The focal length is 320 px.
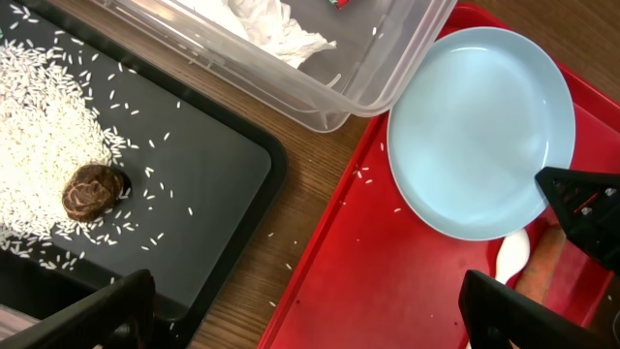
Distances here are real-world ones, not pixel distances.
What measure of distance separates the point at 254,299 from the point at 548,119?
1.053ft

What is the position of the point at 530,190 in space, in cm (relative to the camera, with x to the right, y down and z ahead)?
(21.2, 1.4, 30.0)

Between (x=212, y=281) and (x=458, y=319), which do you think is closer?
(x=212, y=281)

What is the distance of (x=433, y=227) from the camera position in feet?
0.917

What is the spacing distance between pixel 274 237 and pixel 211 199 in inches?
2.45

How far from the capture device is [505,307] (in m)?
0.075

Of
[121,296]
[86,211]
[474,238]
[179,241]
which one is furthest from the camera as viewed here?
[474,238]

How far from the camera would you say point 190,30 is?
0.234 m

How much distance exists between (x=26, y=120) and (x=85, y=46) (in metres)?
0.070

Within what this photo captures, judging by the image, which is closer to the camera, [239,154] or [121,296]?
[121,296]

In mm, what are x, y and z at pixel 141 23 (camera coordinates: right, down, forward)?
(-129, -116, 238)

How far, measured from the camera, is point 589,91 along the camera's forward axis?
300 mm

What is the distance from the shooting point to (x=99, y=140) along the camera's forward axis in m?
0.239

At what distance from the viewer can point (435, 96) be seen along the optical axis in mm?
280

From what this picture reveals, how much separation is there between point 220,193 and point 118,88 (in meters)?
0.111

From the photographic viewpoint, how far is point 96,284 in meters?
0.247

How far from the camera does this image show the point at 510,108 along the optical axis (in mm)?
294

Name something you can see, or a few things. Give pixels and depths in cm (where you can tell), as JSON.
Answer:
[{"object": "clear tub", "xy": [388, 67]}, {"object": "plate", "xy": [480, 131], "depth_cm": 29.1}]
